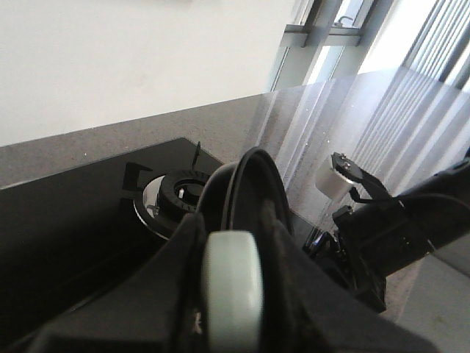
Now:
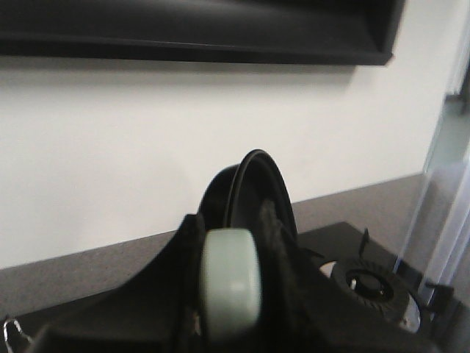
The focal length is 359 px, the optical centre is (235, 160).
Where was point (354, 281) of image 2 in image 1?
[182, 190]
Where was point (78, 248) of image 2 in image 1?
out of view
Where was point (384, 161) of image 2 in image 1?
[228, 80]
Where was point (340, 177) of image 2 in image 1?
[184, 94]
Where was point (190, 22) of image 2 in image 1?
out of view
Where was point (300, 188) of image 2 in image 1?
[141, 103]
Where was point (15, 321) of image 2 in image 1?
out of view
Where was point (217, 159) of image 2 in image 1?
[29, 63]
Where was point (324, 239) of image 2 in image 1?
[161, 154]
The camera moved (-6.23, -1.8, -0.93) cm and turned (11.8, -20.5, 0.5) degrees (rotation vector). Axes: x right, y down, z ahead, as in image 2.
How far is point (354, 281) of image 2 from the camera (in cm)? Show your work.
In image 1: (182, 190)
Lens distortion: small
Corrected for the turn = (182, 190) rotated by (-11.8, 20.5, -0.5) degrees = (314, 268)
Shift in x = 314 - 354 = -40 px
Pixels from centre = 314 - 235 = 79 px
Depth = (focal length * move right - pixels from centre * move ahead) / shift = (359 * (-6.23) - 79 * (-0.93)) / (-40) = (-2236.57 - (-73.47)) / (-40) = -2163.1 / (-40) = 54.1 cm
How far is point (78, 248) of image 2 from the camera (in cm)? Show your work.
In image 1: out of view, so can't triangulate
Estimated depth: about 56.1 cm
